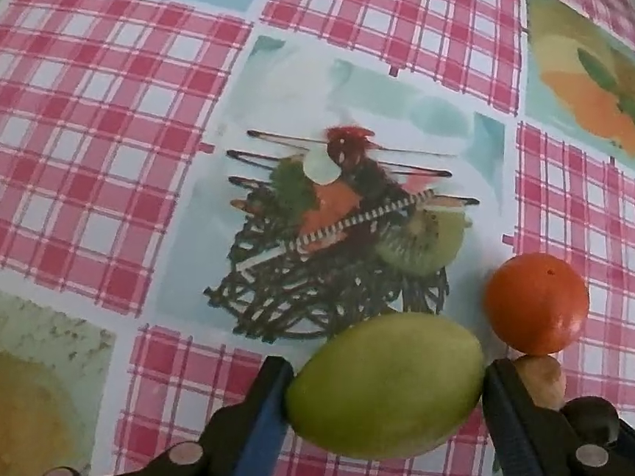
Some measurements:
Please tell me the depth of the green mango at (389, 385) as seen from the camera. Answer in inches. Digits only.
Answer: 4.1
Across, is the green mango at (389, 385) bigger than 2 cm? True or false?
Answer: True.
